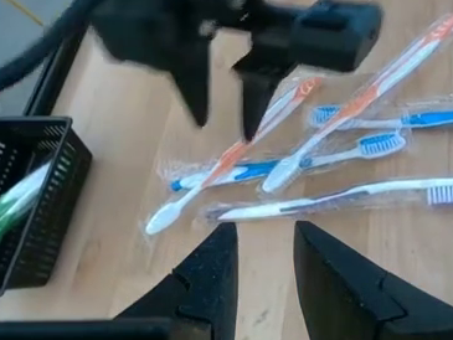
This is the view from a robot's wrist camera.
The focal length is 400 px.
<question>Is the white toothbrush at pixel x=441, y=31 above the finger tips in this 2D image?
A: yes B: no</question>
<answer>A</answer>
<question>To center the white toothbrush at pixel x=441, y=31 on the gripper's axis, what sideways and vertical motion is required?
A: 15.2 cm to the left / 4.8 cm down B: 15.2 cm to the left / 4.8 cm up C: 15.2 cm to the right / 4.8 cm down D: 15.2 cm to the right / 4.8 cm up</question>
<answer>D</answer>
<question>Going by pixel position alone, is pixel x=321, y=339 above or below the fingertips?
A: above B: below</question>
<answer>B</answer>
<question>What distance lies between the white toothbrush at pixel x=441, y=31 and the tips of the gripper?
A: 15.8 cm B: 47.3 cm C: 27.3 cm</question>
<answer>C</answer>
